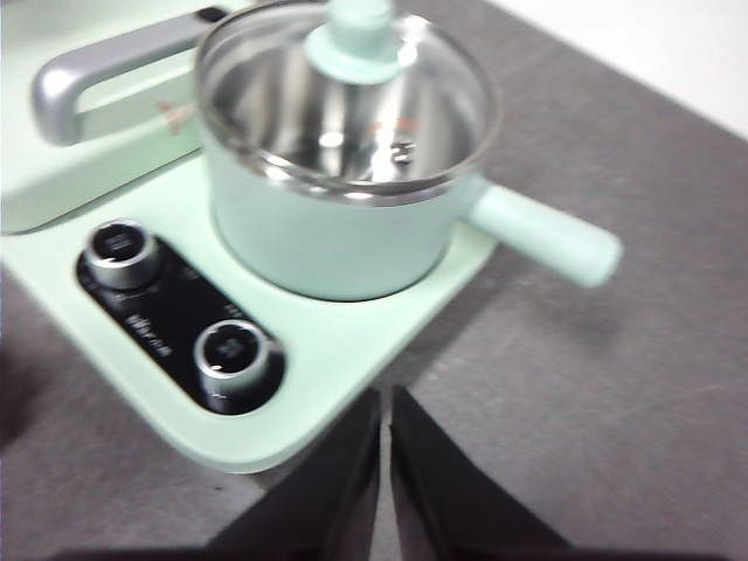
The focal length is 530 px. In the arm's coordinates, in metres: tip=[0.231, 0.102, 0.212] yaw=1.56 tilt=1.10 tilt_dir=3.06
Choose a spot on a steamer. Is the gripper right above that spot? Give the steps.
Steamer: at (340, 234)
Where the gripper would land: below the picture
Error right in the picture: about -0.012 m
Error up in the picture: about 0.123 m
Picture right, in the arm's axes = (cos(yaw), sin(yaw)) = (cos(1.56), sin(1.56)) = (0.011, 1.000)
Picture up, in the arm's axes = (-sin(yaw), cos(yaw)) = (-1.000, 0.011)
Move = error right * picture right + error up * picture up = -0.012 * (0.011, 1.000) + 0.123 * (-1.000, 0.011) = (-0.123, -0.011) m
Target = tip + move = (0.231, 0.102) + (-0.123, -0.011) = (0.108, 0.091) m
Length of the move = sqrt((-0.123)^2 + (-0.011)^2) = 0.123 m
Lined up (within 0.02 m)? 0.123 >= 0.02, so no
